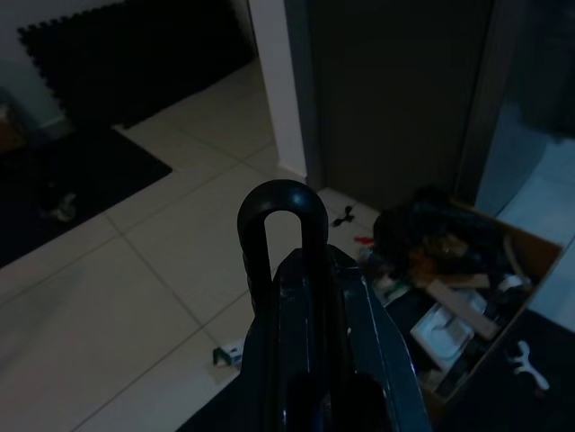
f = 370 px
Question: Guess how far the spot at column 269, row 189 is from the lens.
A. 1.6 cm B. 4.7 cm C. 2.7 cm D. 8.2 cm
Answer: D. 8.2 cm

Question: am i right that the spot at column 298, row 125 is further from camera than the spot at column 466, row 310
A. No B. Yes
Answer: B. Yes

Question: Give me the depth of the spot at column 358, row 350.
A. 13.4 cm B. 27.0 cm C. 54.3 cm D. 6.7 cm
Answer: D. 6.7 cm

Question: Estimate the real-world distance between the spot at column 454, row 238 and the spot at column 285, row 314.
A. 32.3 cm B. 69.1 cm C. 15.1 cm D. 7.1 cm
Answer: B. 69.1 cm

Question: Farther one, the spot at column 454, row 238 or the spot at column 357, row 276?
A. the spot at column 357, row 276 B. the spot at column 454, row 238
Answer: B. the spot at column 454, row 238

